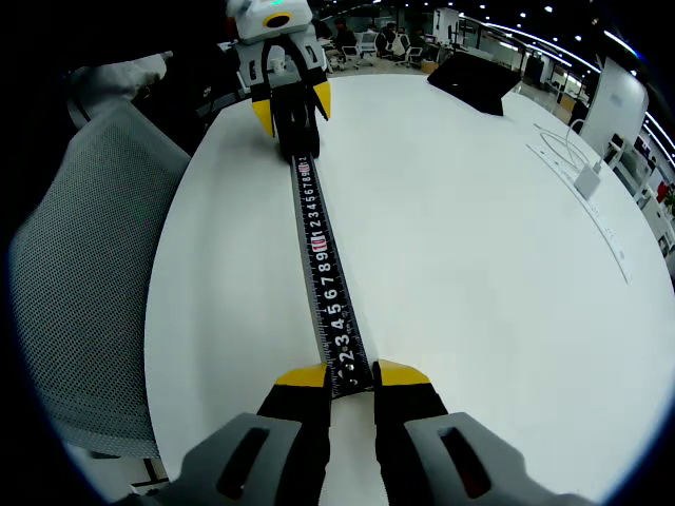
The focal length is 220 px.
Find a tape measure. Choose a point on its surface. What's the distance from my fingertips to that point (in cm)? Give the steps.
Where the fingertips would meet: pixel (352, 361), depth ≈ 12.5 cm
Tape measure: pixel (335, 329), depth ≈ 13.0 cm
Forward = object depth - fingertip depth = 13.0 - 12.5 = 0.5 cm
Right of the fingertips ≈ -1.0 cm
Down from the fingertips ≈ -1.9 cm
Straight-line distance = √(forward² + right² + down²) = √(0.5² + (-1.0)² + (-1.9)²) = 2.2 cm
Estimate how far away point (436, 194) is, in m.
0.20
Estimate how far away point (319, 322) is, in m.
0.13
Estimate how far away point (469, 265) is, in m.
0.16
